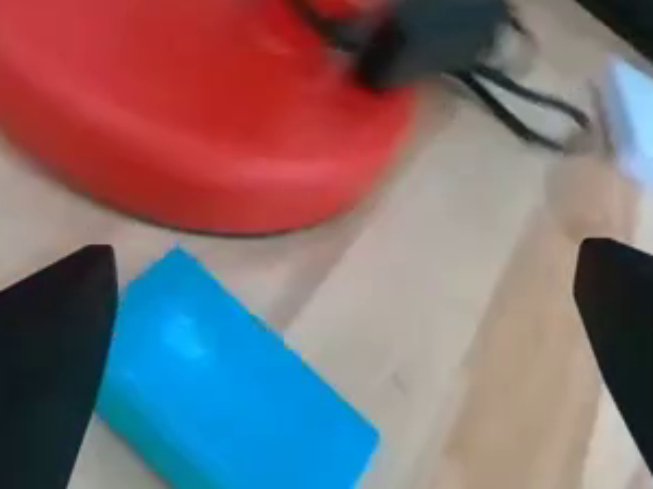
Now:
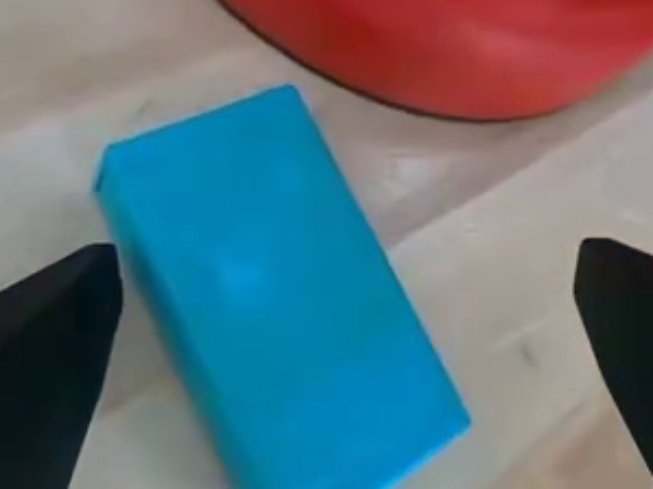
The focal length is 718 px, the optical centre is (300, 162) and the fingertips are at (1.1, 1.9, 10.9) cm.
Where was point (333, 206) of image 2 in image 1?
[234, 318]
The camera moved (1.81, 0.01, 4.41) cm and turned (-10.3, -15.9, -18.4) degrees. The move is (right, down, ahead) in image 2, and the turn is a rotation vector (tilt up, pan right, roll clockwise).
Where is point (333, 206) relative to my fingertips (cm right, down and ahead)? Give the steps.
In image 1: (234, 318)
Lens distortion: small
Corrected for the turn = (234, 318) rotated by (10.3, 15.9, 18.4) degrees = (406, 192)
Shift in x = 406 - 333 = 73 px
Pixels from centre = 406 - 300 = 106 px
Depth = (focal length * move right - pixels from centre * move ahead) / shift = (718 * 1.81 - 106 * 4.41) / 73 = (1299.58 - 467.46) / 73 = 832.12 / 73 = 11.4 cm
Right of the camera = (x - centre x) * depth / focal length = (333 - 300) * 11.4 / 718 = 0.5 cm
Down from the camera = (y - centre y) * depth / focal length = (206 - 162) * 11.4 / 718 = 0.7 cm
From the fingertips = (right, down, depth) - fingertips = (0.5, 0.7, 11.4) - (1.1, 1.9, 10.9) = (-0.6, -1.2, 0.5) cm
If I closed now, would that point be between the fingertips? maybe
